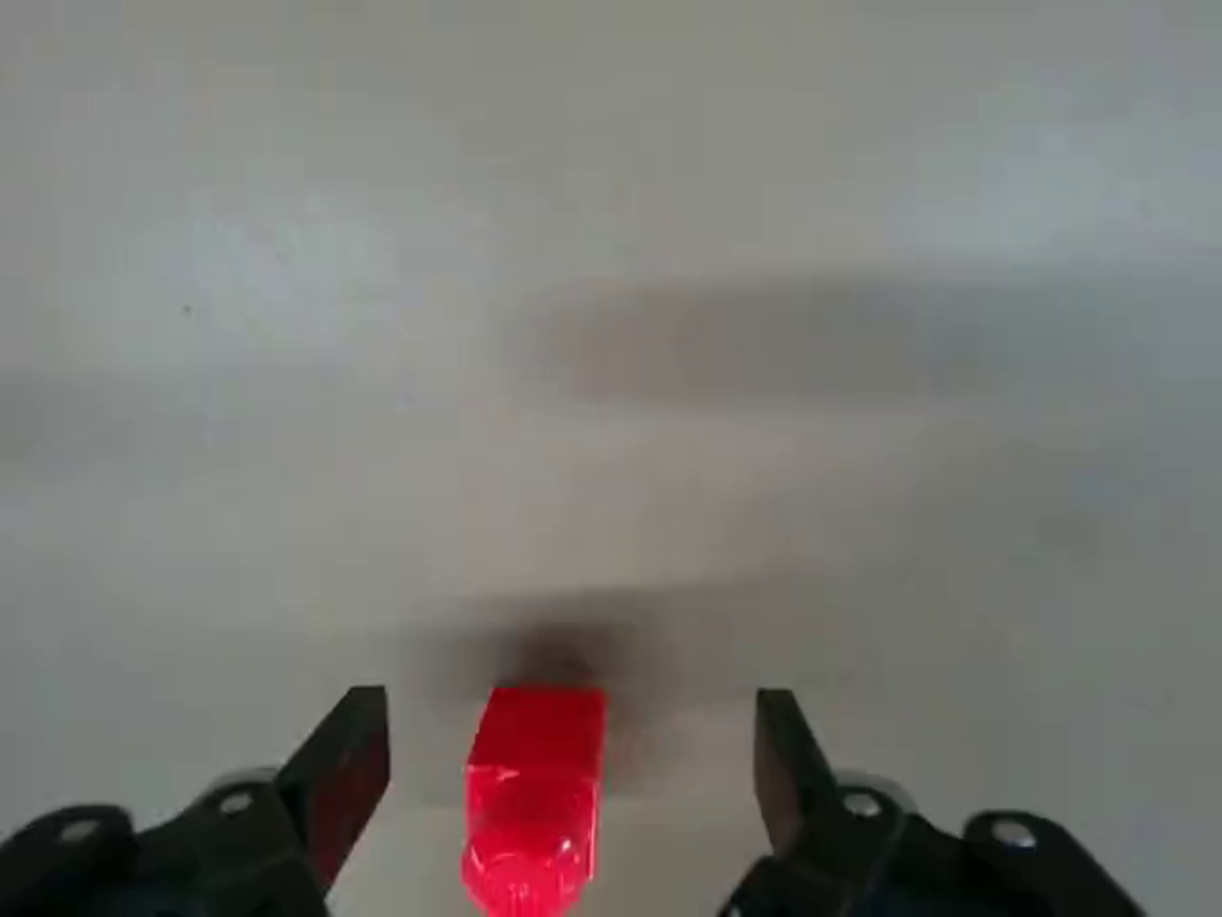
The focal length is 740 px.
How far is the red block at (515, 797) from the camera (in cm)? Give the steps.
Actual size ≈ 2.9 cm
Endpoints: (465, 794), (598, 804)
Apparent size = √((598 - 465)² + (804 - 794)²) = 133 px
Distance from the camera = focal length × actual size / apparent size = 740 × 2.9 / 133 = 16.1 cm
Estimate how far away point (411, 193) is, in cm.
16.5
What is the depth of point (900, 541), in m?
0.184
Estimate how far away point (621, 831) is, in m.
0.202
